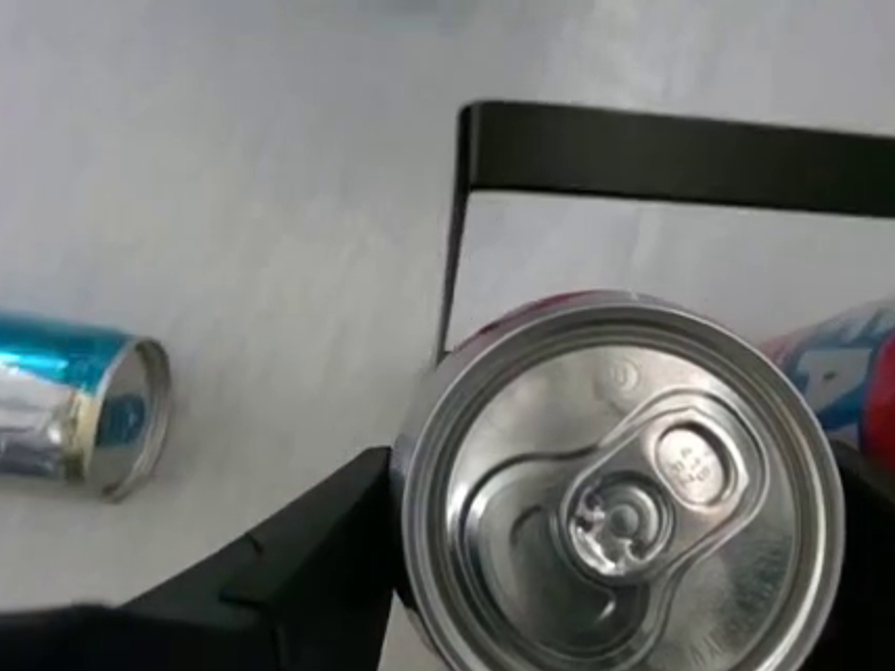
Of the silver Coke can at 617,492 and the slim silver-and-blue can at 24,396, the one closer to the gripper's fingertips is the silver Coke can.
